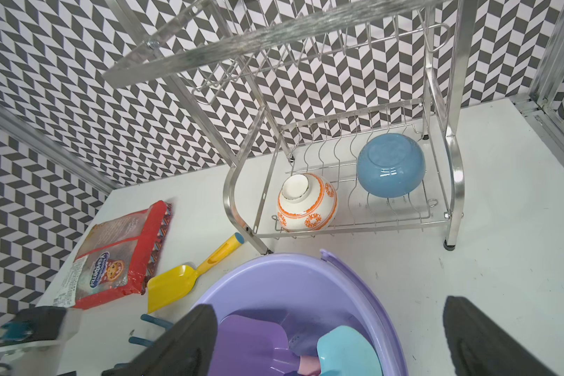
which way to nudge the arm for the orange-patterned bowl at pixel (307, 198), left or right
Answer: Left
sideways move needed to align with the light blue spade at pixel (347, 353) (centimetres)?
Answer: Right 2.9 cm
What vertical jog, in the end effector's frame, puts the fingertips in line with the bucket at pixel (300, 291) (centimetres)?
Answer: Down 14.7 cm
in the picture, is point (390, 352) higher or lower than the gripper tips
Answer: Lower
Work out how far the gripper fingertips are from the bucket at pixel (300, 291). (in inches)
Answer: 7.7 in
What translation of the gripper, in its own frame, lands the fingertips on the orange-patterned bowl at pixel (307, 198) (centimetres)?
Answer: Left 1.5 cm / down 10.4 cm / forward 24.9 cm
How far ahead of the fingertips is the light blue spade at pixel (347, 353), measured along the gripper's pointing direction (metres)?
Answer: 0.073 m
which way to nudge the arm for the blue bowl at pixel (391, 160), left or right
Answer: Right
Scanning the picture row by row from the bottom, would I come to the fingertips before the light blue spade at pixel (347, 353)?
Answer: No
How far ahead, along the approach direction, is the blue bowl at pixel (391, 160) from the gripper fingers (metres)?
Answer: 0.273 m
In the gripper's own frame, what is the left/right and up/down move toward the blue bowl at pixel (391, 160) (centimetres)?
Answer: Right 11.4 cm / down 5.3 cm
